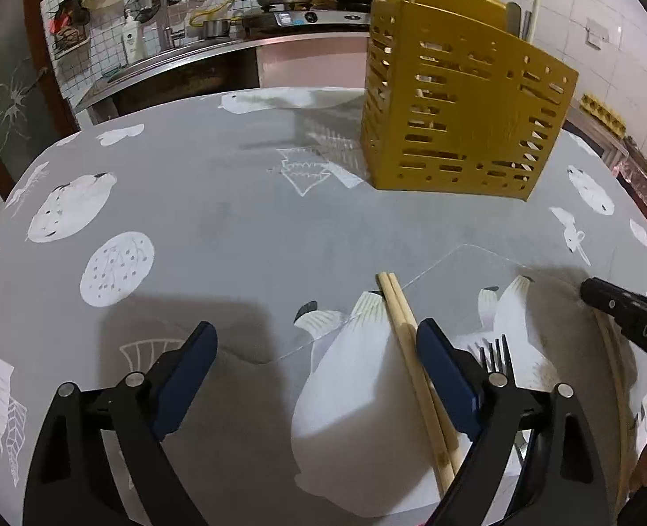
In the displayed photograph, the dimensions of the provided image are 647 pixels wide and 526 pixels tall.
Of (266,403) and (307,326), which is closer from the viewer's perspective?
(266,403)

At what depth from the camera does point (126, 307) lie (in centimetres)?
12.3

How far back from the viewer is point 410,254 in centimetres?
15.1

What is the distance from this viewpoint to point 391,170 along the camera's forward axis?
17.4 cm

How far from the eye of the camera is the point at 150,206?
167 millimetres

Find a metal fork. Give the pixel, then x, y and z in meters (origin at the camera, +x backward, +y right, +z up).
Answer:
(494, 354), at (-0.114, 0.088, -0.048)

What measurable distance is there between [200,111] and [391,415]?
1.074 feet

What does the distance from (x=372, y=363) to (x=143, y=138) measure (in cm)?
30.7

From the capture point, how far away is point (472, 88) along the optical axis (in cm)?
12.1

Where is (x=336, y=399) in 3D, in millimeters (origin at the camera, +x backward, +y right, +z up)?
(-106, 6, -58)

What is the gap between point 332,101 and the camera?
0.26 m

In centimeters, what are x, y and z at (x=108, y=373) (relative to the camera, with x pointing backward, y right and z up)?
(-10.0, -11.0, -5.9)

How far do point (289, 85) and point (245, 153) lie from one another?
90.4 cm

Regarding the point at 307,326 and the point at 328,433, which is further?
the point at 307,326

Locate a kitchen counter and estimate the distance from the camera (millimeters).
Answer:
(209,54), 593 millimeters

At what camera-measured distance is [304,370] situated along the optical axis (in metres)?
0.11

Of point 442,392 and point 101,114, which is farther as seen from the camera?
point 101,114

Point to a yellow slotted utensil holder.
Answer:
(461, 120)

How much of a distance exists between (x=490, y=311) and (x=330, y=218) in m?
0.11

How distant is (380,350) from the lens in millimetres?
119
